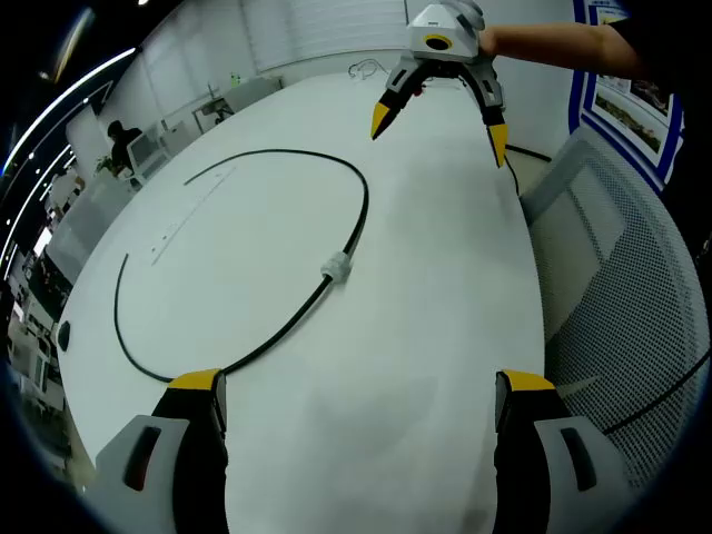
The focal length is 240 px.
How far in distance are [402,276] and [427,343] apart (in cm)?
7.7

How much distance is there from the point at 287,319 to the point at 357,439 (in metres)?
0.134

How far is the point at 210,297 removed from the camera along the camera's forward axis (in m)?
0.252

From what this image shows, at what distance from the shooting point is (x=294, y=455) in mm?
147

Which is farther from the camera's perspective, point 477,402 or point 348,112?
point 348,112

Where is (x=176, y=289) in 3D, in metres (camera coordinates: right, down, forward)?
(-0.268, 0.028, 0.266)

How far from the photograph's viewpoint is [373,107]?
64.3 cm

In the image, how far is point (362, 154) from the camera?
0.419 meters

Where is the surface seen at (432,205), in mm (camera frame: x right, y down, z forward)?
(100, -91, 309)

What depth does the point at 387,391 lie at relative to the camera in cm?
17.8

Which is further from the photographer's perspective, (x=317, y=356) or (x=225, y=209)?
(x=225, y=209)

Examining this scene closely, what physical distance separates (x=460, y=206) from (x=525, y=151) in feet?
8.169

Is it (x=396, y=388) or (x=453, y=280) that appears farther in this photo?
(x=453, y=280)

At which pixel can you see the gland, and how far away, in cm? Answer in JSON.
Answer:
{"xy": [335, 268], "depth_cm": 23.6}

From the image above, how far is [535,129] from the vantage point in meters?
1.551

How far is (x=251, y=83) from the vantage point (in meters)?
1.259

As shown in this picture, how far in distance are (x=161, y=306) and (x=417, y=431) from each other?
0.358 m

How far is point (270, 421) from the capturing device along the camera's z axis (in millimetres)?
167
